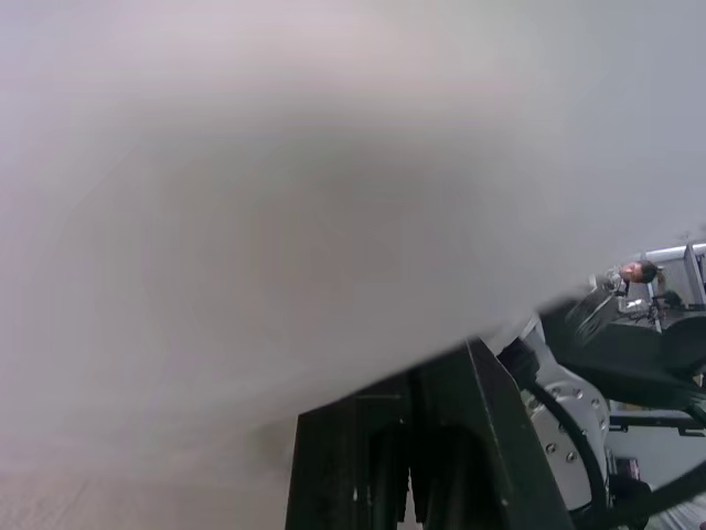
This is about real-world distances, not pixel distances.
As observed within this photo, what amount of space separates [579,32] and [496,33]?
0.063 feet

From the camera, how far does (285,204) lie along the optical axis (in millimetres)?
83

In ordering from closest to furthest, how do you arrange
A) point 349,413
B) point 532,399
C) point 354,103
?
point 349,413 < point 354,103 < point 532,399

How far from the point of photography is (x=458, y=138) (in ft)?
0.279

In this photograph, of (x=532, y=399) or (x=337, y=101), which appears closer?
(x=337, y=101)

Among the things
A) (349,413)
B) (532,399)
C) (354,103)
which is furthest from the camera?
(532,399)

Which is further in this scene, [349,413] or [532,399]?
[532,399]

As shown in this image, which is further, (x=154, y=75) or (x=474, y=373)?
(x=154, y=75)

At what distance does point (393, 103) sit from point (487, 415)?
2.31 inches

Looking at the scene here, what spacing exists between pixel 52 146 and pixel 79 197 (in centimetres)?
1.2

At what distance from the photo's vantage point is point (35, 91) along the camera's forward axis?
0.092 m

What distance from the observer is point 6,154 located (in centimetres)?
9.1

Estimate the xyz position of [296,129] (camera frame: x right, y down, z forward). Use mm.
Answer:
(-11, -26, 84)

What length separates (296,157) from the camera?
83mm

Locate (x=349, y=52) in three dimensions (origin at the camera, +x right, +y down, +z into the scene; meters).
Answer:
(-0.001, -0.043, 0.087)

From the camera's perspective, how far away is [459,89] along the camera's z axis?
0.284 ft

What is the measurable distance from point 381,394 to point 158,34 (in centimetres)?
8.6

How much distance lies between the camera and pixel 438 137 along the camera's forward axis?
0.277ft

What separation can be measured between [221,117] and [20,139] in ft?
0.146

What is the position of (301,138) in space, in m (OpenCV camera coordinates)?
(-0.010, -0.025, 0.083)

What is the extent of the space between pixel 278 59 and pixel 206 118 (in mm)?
19

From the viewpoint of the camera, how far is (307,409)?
6.5 cm

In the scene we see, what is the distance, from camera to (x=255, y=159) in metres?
0.085
